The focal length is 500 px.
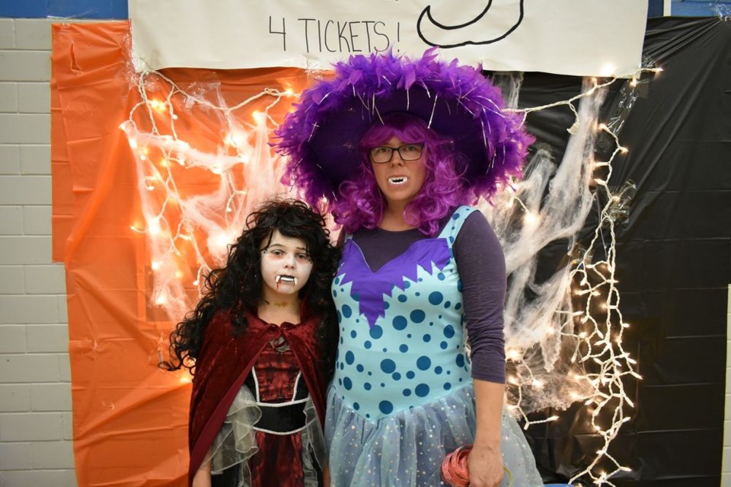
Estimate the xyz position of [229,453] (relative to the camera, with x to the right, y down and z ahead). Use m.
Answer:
(-0.38, 0.58, 1.39)

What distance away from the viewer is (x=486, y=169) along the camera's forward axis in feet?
4.53

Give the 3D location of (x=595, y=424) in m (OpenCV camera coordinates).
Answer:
(0.95, 0.75, 2.08)

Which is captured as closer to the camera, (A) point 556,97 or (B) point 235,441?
(B) point 235,441

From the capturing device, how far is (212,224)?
77.0 inches

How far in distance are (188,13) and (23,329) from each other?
138 centimetres

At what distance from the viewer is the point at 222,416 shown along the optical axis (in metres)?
1.36

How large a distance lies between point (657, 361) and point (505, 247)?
81 centimetres

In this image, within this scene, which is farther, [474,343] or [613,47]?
[613,47]

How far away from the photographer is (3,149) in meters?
1.93

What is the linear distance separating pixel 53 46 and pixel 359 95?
1.36 meters

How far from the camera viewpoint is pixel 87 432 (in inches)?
78.7

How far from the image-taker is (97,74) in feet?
6.20

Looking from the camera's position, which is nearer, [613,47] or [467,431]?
[467,431]

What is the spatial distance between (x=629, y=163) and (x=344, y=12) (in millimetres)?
1256

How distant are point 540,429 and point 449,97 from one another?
4.90 feet

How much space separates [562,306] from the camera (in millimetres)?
2041

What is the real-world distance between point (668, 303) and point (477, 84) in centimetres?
143

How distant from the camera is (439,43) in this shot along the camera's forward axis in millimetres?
1877

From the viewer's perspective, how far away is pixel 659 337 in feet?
6.81

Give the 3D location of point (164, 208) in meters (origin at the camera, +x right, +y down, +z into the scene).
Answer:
(-0.77, -0.14, 1.94)
